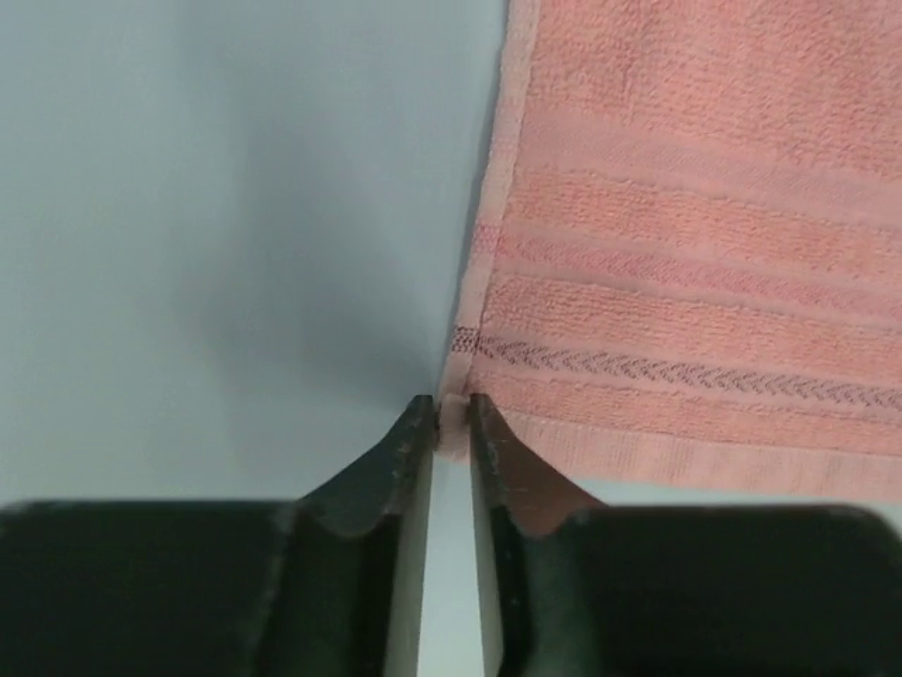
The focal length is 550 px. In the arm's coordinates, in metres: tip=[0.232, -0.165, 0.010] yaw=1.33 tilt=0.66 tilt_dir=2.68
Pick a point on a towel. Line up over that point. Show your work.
Towel: at (681, 309)
Going straight down, the gripper lands at: (449, 408)
Gap right in the picture ≈ 0.066 m
Gap up in the picture ≈ 0.023 m
Picture right, in the arm's axes = (cos(yaw), sin(yaw)) = (cos(1.33), sin(1.33)) = (0.238, 0.971)
Picture up, in the arm's axes = (-sin(yaw), cos(yaw)) = (-0.971, 0.238)
Move = gap right × picture right + gap up × picture up = 0.066 × (0.238, 0.971) + 0.023 × (-0.971, 0.238) = (-0.007, 0.070) m
New position = tip + move = (0.232, -0.165) + (-0.007, 0.070) = (0.225, -0.095) m
Distance to move = √((-0.007)² + 0.070²) = 0.070 m
Lined up before the move (within 0.02 m)? 0.070 ≥ 0.02, so no
